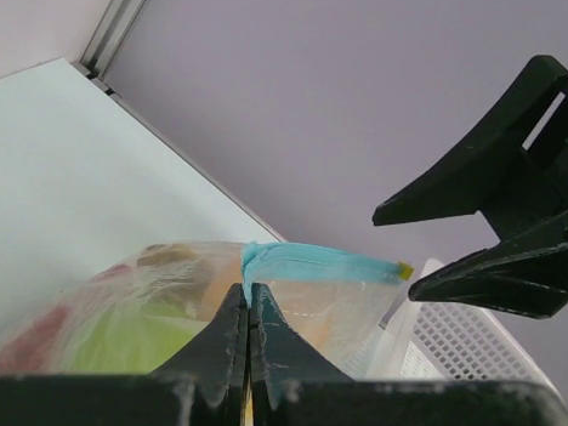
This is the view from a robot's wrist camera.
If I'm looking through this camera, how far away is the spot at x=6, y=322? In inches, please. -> Looks like 12.3 in.
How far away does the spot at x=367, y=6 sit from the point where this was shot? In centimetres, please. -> 54.8 cm or so.
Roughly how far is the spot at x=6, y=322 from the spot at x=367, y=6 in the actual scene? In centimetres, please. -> 47.9 cm or so.
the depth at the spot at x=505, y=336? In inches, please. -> It's about 25.2 in away.
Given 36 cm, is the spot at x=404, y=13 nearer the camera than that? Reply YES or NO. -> NO
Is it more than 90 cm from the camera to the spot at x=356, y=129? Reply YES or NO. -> NO
